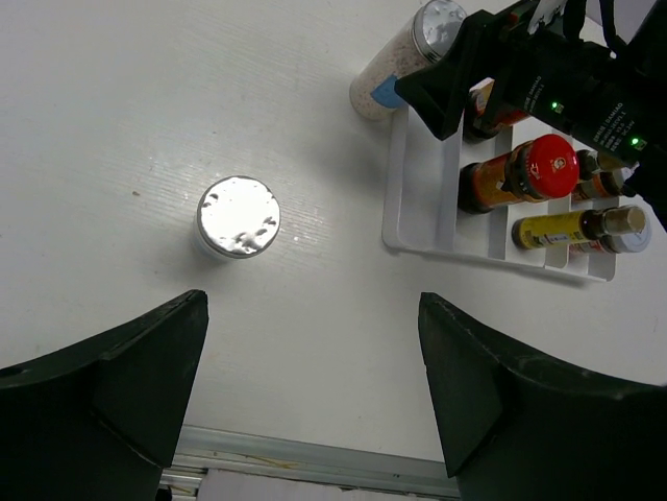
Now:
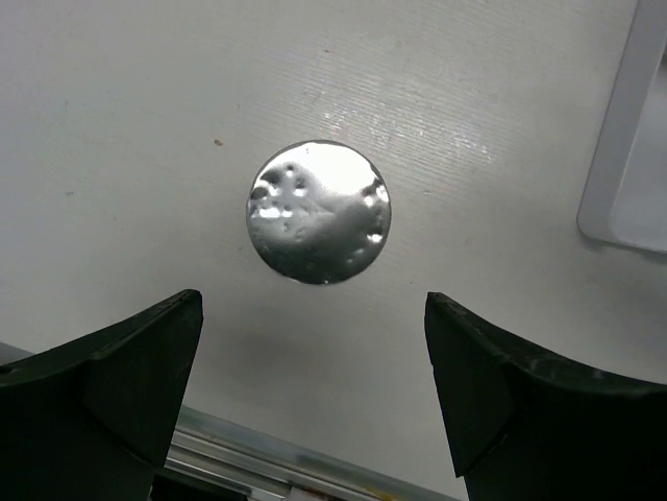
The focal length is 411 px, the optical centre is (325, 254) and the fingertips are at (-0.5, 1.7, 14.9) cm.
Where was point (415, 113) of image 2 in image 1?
[276, 173]
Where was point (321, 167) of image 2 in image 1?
[243, 193]
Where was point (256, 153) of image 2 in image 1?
[167, 202]
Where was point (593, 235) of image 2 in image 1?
[392, 245]
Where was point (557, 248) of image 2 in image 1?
[373, 256]
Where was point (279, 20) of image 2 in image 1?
[179, 111]
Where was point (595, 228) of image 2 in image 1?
[392, 240]
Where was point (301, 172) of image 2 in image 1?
[232, 195]
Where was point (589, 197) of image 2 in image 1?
[385, 222]
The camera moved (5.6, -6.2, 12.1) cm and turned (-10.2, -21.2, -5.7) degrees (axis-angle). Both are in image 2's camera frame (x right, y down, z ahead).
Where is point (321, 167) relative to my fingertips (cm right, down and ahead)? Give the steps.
Match in image 1: (243, 193)
Lens distortion: small
With the camera's turn undone = (243, 193) rotated by (10.2, 21.2, 5.7) degrees = (407, 114)
Shift in x = 407 - 321 = 86 px
Pixels from centre = 407 - 325 = 82 px
Depth = (focal length * move right - pixels from centre * move ahead) / shift = (411 * 5.6 - 82 * 12.1) / 86 = (2301.6 - 992.2) / 86 = 1309.4 / 86 = 15.2 cm
Right of the camera = (x - centre x) * depth / focal length = (321 - 325) * 15.2 / 411 = -0.1 cm
Down from the camera = (y - centre y) * depth / focal length = (167 - 254) * 15.2 / 411 = -3.2 cm
Offset = (right, down, depth) - fingertips = (-0.1, -3.2, 15.2) - (-0.5, 1.7, 14.9) = (0.4, -4.9, 0.3) cm
Would closing now pinch that exact spot? no
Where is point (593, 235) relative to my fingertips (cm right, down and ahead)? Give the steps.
Match in image 1: (392, 245)
Lens distortion: small
With the camera's turn undone = (392, 245) rotated by (10.2, 21.2, 5.7) degrees = (575, 180)
Shift in y = 180 - 235 = -55 px
Pixels from centre = 180 - 254 = -74 px
Depth = (focal length * move down - pixels from centre * move ahead) / shift = (411 * (-6.2) - (-74) * 12.1) / (-55) = (-2548.2 - (-895.4)) / (-55) = -1652.8 / (-55) = 30.1 cm
Right of the camera ~ 19.9 cm
Down from the camera ~ -1.4 cm
Offset = (right, down, depth) - fingertips = (19.9, -1.4, 30.1) - (-0.5, 1.7, 14.9) = (20.4, -3.1, 15.2) cm
Would closing now pinch that exact spot? no
